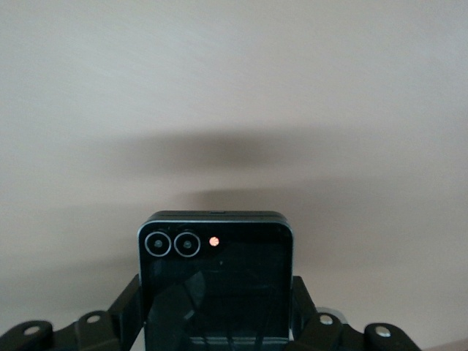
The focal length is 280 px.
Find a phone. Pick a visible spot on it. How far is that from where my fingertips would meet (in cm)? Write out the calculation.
Where the fingertips would meet: at (218, 285), depth ≈ 16.4 cm
Phone: at (216, 267), depth ≈ 13.3 cm
Forward = object depth - fingertip depth = 13.3 - 16.4 = -3.1 cm
Right of the fingertips ≈ 0.1 cm
Down from the fingertips ≈ -2.1 cm
Straight-line distance = √(forward² + right² + down²) = √((-3.1)² + 0.1² + (-2.1)²) = 3.7 cm
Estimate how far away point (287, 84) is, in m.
0.211
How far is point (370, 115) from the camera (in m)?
0.226
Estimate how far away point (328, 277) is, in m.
0.257
